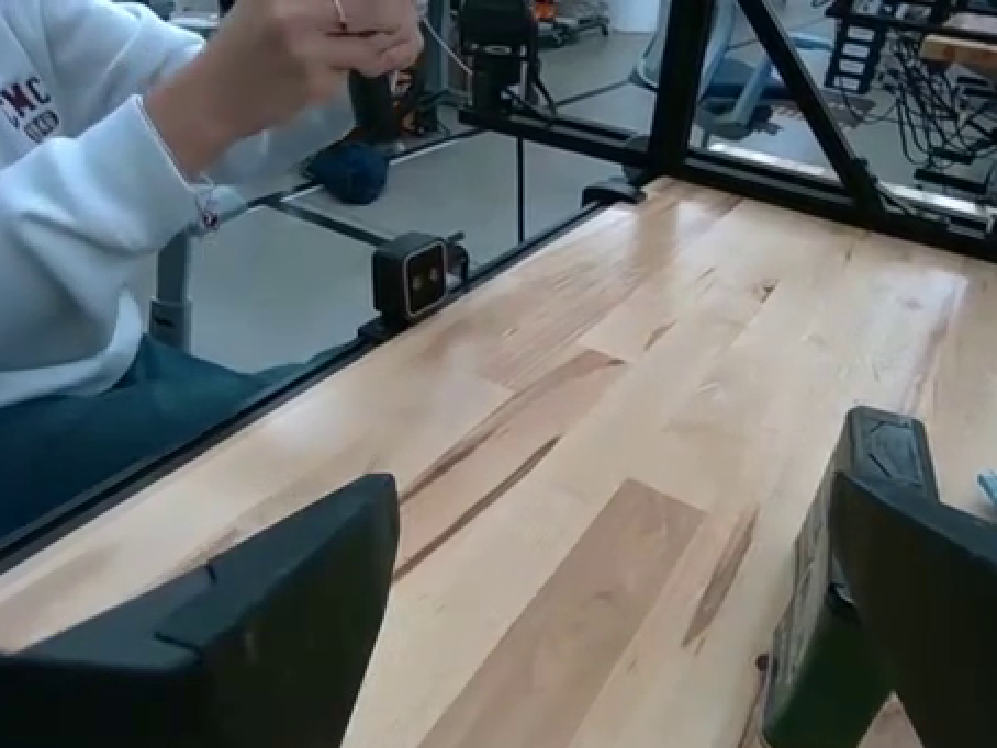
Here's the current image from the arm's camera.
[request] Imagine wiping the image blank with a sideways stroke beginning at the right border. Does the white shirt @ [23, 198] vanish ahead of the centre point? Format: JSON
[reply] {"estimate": "no"}
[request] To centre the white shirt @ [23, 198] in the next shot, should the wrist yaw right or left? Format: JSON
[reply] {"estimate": "left"}
